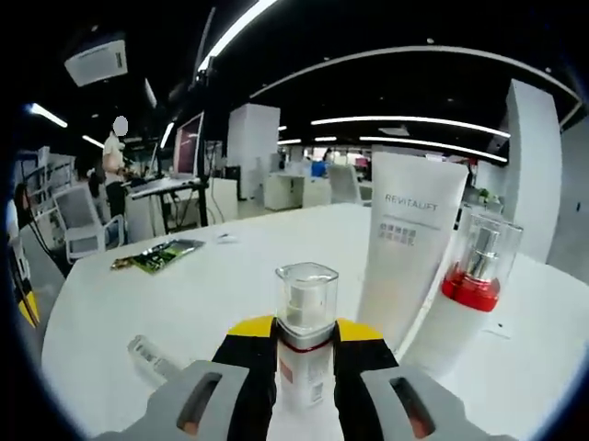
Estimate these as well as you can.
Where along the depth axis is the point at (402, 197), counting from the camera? 3.9 inches
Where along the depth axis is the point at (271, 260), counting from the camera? 14.4 inches
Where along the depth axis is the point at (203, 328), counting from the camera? 7.3 inches
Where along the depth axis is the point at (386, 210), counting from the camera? 4.2 inches
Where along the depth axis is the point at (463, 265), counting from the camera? 3.2 inches
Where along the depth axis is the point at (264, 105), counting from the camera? 161.1 inches
